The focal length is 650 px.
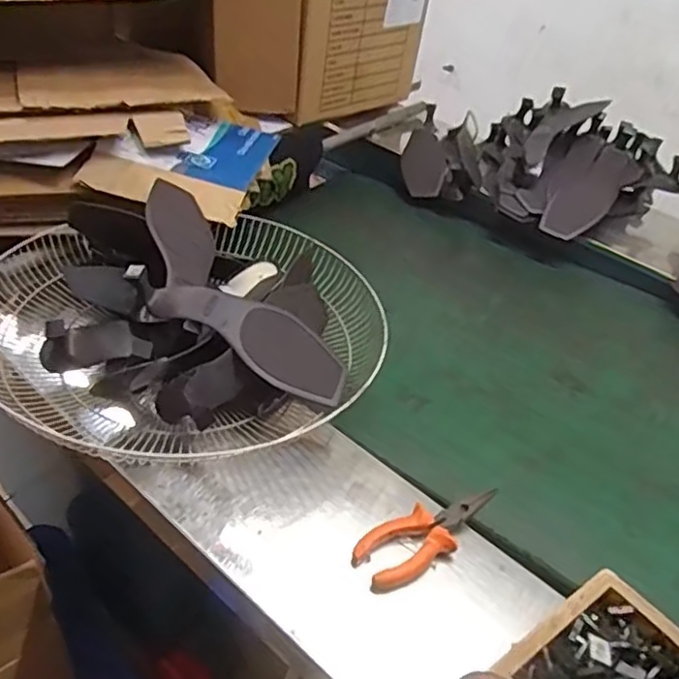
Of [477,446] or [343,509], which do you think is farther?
[477,446]

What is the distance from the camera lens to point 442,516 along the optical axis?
588 mm

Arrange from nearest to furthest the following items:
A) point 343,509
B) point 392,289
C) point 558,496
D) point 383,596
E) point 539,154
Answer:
point 383,596 → point 343,509 → point 558,496 → point 392,289 → point 539,154

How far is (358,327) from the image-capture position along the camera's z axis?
2.421 feet

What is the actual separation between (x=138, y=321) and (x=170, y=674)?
0.665 metres

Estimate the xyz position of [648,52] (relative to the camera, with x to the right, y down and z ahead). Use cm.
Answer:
(76.9, -71.4, 175.5)

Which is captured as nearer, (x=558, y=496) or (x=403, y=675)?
(x=403, y=675)

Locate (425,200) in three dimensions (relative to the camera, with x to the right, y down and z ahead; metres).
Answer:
(0.147, -0.237, 1.163)

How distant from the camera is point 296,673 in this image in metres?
0.590

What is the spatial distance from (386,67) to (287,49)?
22.1cm

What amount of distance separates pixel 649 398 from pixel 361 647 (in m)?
0.478

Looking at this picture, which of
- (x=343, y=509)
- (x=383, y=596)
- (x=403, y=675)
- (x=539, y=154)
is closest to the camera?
(x=403, y=675)

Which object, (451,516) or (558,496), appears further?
(558,496)

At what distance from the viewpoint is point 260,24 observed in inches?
43.27

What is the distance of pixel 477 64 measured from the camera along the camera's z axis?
79.62 inches

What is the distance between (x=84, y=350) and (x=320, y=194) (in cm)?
65.8

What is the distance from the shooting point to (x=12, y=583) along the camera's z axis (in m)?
0.668

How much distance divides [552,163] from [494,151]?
11.3 centimetres

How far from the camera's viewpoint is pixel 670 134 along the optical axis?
1.787 metres

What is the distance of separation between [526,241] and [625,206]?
196mm

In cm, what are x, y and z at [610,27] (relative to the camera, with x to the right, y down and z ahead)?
(69.0, -79.5, 179.2)

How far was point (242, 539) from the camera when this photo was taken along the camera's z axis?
56.1 cm

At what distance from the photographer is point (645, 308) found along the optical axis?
0.944 metres
